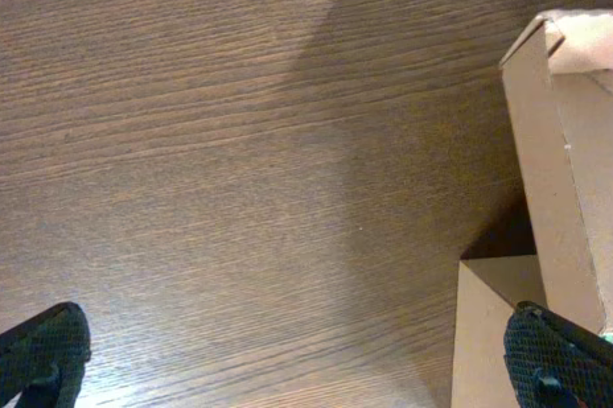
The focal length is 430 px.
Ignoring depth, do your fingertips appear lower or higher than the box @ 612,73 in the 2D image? Lower
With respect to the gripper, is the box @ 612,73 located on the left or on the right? Right
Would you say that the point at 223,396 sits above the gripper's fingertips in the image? No
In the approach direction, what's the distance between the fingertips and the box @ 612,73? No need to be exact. About 16 centimeters
